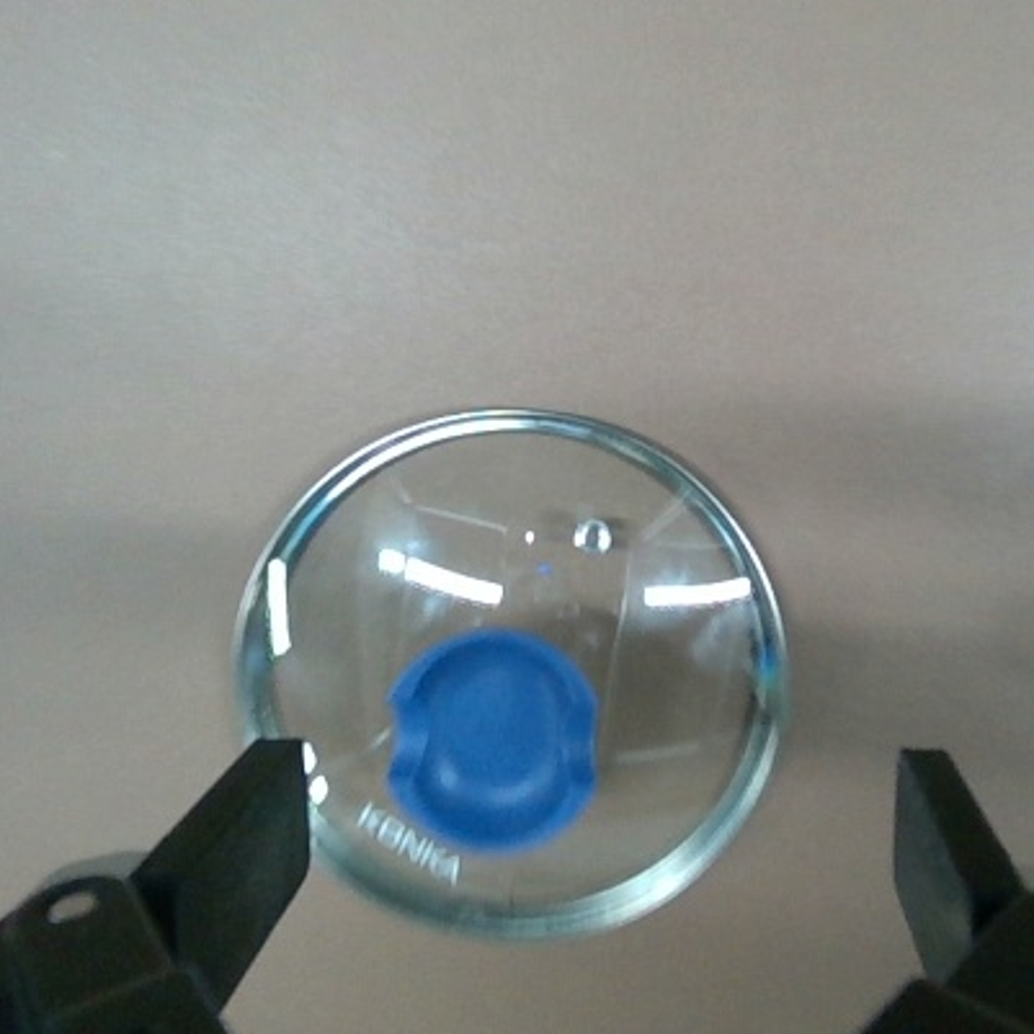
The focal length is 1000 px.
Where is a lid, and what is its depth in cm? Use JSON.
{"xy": [545, 787], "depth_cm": 25.3}
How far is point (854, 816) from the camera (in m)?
0.321
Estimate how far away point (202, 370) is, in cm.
30.1
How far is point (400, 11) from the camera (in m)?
0.297
